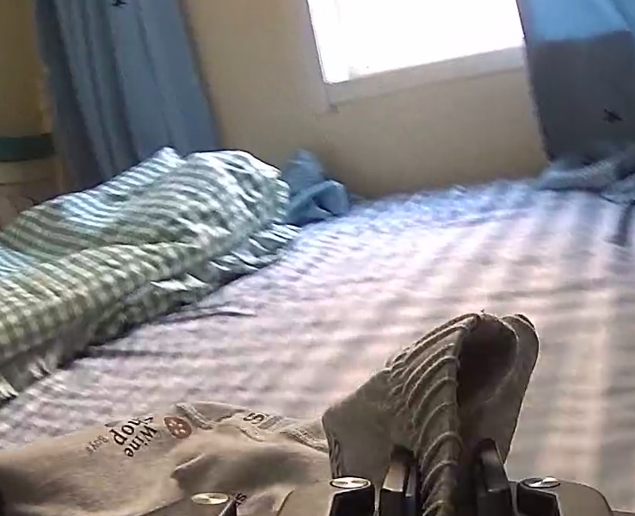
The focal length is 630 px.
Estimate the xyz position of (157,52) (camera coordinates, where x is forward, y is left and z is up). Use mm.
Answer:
(1532, 416, 510)

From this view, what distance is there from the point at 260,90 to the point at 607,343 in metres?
1.244

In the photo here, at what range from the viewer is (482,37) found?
133.1 centimetres

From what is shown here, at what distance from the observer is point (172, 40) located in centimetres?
155.7

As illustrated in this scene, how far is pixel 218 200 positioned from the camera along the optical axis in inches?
40.77

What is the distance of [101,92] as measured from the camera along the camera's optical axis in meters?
1.561

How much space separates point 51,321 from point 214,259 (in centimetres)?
29.6

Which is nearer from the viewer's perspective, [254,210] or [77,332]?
[77,332]

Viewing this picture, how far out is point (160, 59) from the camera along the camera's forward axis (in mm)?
1538

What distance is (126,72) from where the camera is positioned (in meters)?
1.536

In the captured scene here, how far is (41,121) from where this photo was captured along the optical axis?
5.826 feet

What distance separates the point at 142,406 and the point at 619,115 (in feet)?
3.614

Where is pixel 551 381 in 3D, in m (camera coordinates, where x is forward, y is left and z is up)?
(0.438, -0.168, -0.089)

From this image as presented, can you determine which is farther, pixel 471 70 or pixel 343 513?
pixel 471 70

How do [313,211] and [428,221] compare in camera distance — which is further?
[313,211]

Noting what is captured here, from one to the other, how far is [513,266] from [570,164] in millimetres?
533

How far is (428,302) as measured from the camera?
67.7 centimetres

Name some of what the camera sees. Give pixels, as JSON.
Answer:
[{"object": "ribbed elastic waistband", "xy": [439, 396]}, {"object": "pants", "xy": [155, 465]}]
